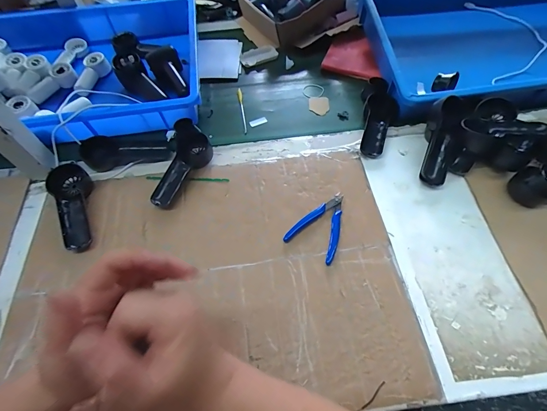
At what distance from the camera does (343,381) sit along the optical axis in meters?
0.372

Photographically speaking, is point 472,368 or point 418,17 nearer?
point 472,368

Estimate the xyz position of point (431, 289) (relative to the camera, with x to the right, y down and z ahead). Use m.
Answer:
(0.222, 0.119, 0.429)

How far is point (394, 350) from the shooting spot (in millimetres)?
386

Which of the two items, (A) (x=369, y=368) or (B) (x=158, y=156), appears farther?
(B) (x=158, y=156)

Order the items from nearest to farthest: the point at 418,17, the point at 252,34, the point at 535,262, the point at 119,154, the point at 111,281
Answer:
1. the point at 111,281
2. the point at 535,262
3. the point at 119,154
4. the point at 418,17
5. the point at 252,34

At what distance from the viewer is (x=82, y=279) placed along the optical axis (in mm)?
219

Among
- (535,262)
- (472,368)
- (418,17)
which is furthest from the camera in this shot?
(418,17)

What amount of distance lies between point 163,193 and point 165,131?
0.163 m

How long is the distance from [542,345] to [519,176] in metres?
0.248

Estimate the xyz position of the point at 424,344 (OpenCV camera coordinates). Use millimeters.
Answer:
(193, 178, 390)

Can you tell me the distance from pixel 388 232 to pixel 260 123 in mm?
334

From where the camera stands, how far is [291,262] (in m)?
0.456

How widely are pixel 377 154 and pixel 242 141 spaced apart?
0.256m

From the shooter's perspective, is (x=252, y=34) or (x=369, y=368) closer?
(x=369, y=368)

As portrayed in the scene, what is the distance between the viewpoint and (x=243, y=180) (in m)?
0.540

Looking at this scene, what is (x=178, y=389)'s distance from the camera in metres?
0.213

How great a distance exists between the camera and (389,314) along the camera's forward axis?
41.3 cm

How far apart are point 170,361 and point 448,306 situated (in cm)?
37.6

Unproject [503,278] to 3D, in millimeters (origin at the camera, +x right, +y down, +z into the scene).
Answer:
(329, 104, 436)

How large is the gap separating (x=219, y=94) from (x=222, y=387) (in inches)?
24.38

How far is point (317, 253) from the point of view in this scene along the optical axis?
46.0 cm

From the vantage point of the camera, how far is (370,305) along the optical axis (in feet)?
1.371
